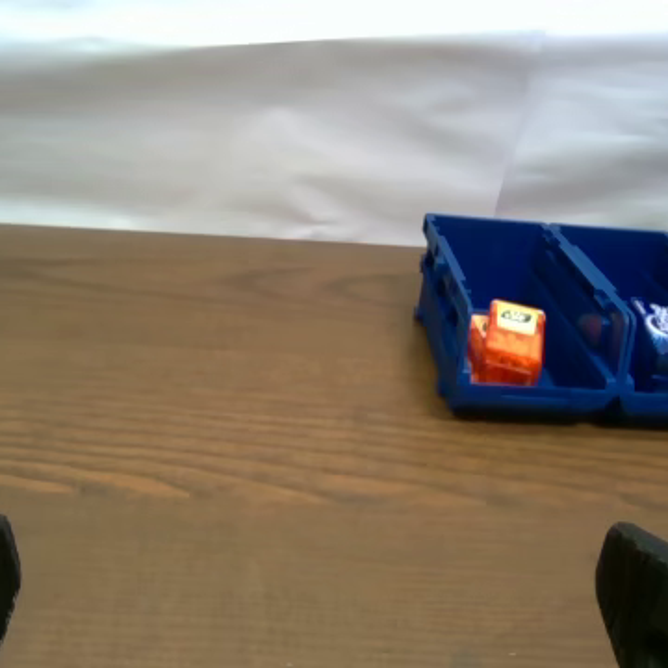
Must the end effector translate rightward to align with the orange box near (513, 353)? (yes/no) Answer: yes
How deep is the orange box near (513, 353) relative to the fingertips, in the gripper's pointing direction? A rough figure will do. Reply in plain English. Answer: Measured along the approach axis, the fingertips are short of the orange box near (513, 353) by 28cm.
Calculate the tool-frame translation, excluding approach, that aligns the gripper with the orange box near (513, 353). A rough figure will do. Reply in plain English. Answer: In gripper coordinates, pointing the fingers straight at the orange box near (513, 353) calls for a shift of 12cm right and 11cm down.
